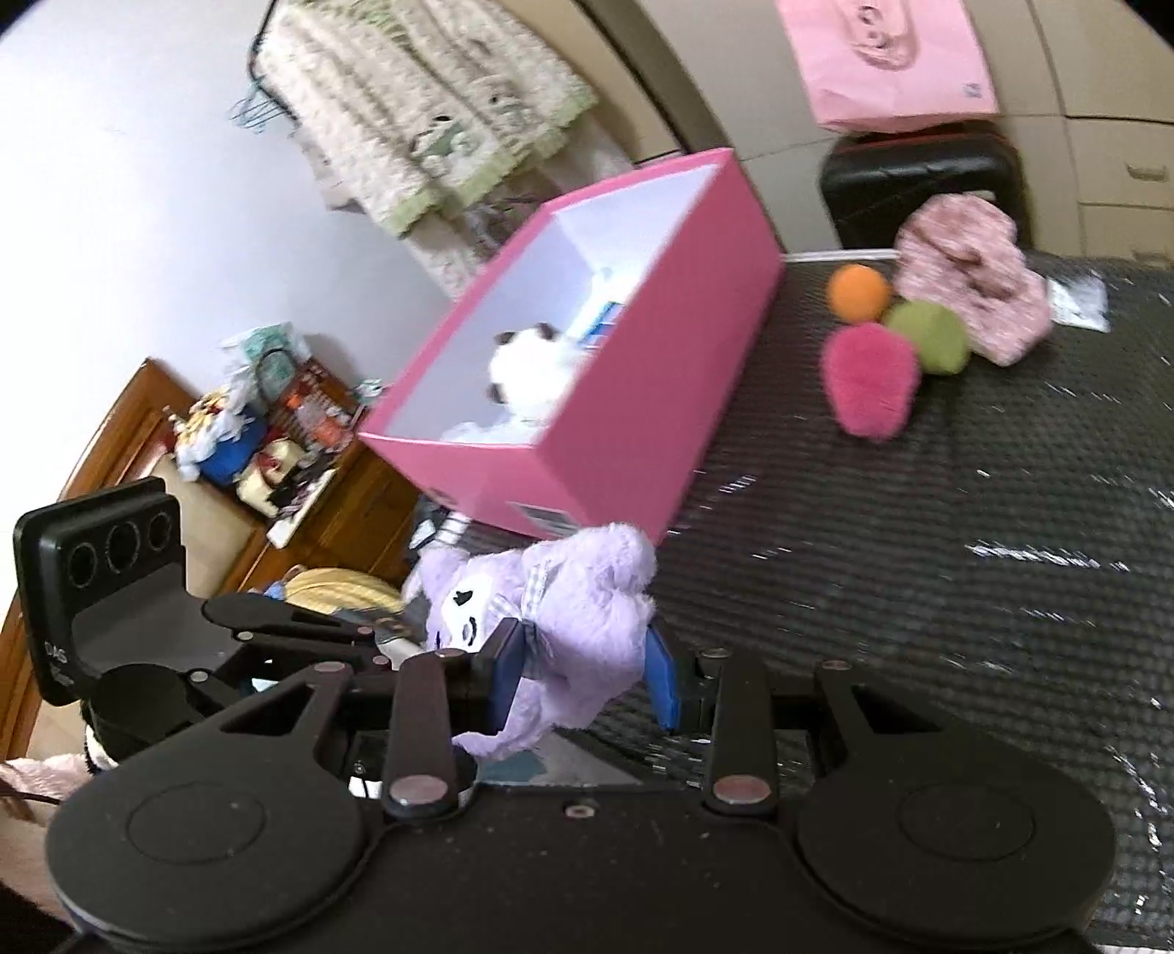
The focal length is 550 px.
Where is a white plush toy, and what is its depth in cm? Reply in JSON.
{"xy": [536, 365], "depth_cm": 37.9}
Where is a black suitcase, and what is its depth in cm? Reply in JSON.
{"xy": [874, 180], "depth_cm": 64.8}
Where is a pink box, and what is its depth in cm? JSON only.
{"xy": [679, 233], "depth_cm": 28.4}
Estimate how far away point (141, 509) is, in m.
0.187
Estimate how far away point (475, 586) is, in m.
0.170
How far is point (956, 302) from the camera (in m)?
0.236
